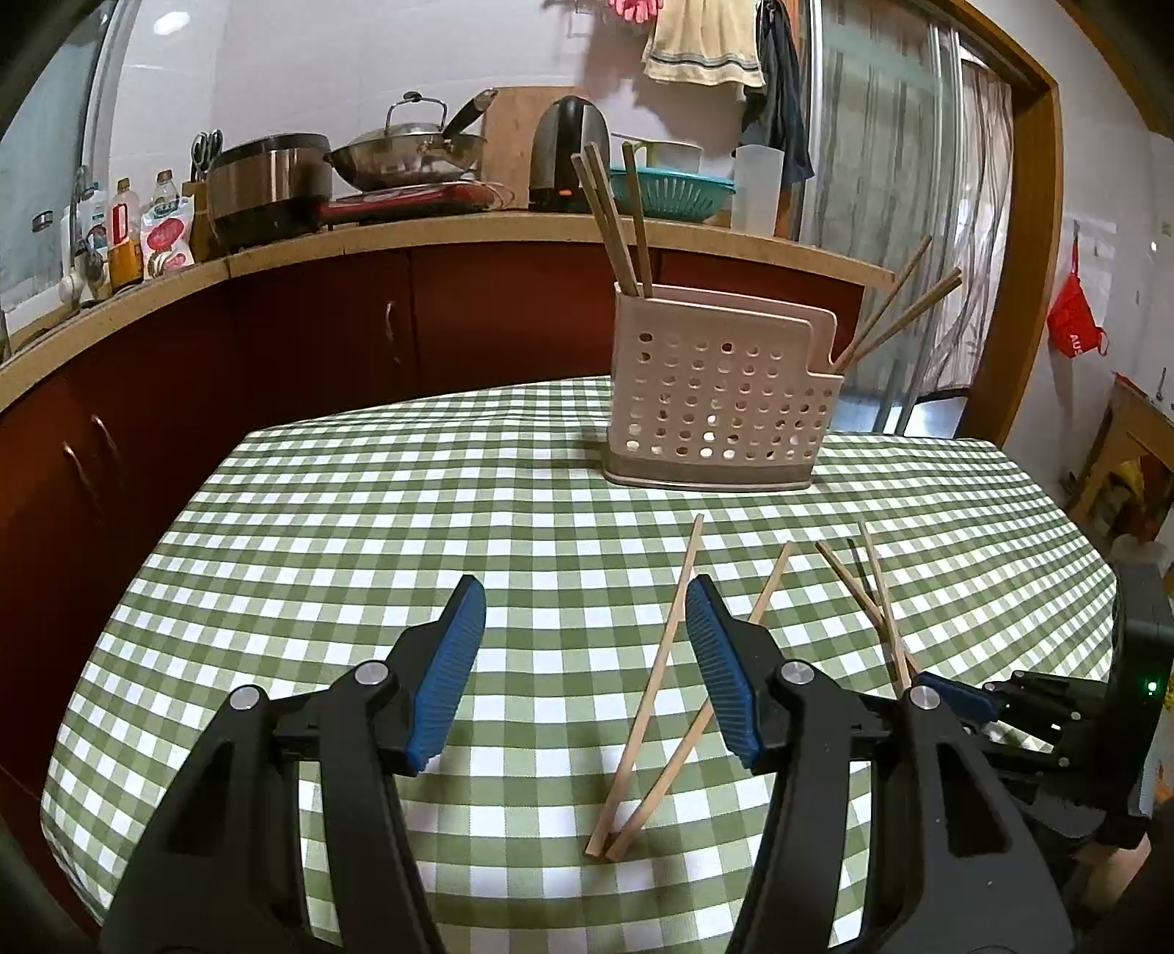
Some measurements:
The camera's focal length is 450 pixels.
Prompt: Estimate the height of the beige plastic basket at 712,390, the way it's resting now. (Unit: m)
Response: ~0.144 m.

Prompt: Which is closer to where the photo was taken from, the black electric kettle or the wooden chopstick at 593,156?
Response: The wooden chopstick.

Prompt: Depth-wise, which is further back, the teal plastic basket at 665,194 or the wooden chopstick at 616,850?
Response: The teal plastic basket.

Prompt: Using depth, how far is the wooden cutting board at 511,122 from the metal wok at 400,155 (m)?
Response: ~0.407 m.

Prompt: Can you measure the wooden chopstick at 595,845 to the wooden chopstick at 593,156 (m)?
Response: ~0.343 m.

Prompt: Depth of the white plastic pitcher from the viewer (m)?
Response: ~0.779 m.

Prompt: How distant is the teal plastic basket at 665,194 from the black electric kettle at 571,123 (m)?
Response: ~0.277 m.

